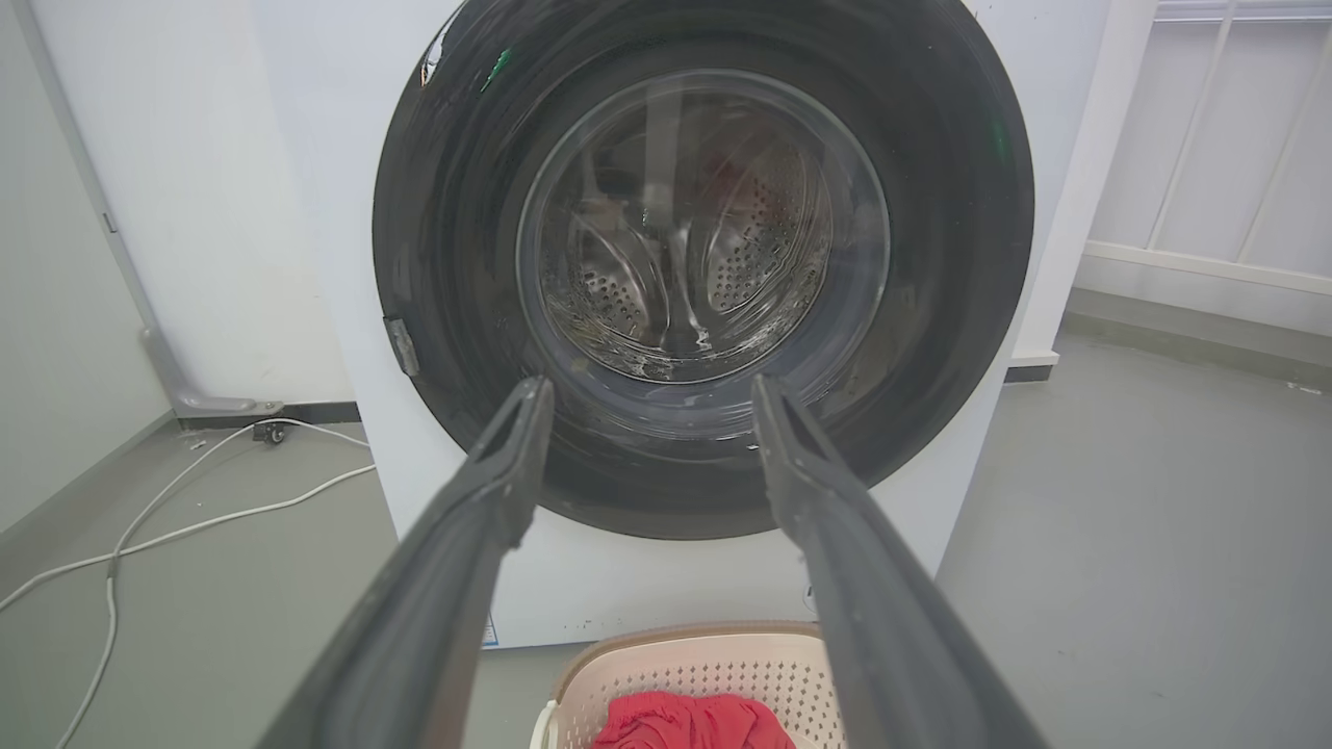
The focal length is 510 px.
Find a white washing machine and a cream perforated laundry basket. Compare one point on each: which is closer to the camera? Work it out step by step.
White washing machine: at (659, 199), depth ≈ 42.9 cm
Cream perforated laundry basket: at (751, 659), depth ≈ 51.4 cm
Compare the depths: 42.9 < 51.4
Answer: white washing machine
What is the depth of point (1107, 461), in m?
0.95
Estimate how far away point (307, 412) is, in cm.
109.8
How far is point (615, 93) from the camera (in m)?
0.35
